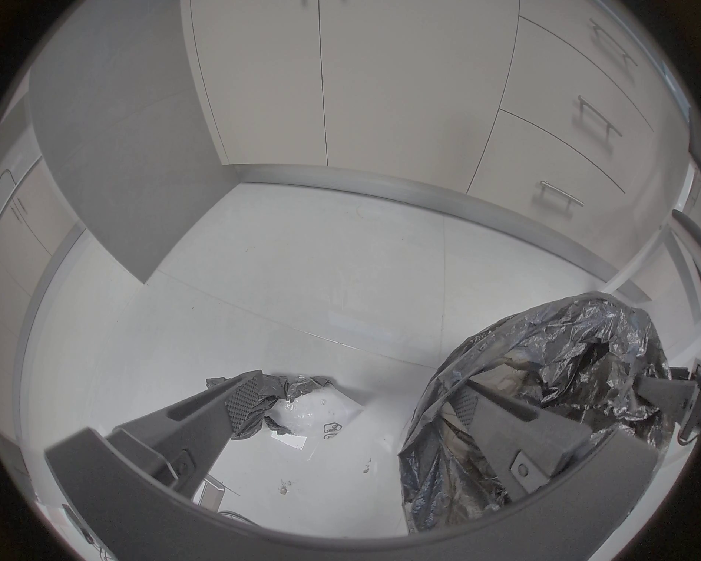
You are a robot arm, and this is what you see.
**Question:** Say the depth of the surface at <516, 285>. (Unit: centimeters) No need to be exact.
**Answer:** 40

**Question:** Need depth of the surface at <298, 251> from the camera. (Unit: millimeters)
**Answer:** 448

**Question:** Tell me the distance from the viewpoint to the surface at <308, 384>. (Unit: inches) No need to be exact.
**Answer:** 10

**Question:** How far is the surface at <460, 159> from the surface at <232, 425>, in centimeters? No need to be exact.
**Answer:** 55

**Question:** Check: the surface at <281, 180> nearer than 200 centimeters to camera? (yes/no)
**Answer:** Yes.

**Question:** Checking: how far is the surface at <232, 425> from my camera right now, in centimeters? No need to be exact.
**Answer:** 6

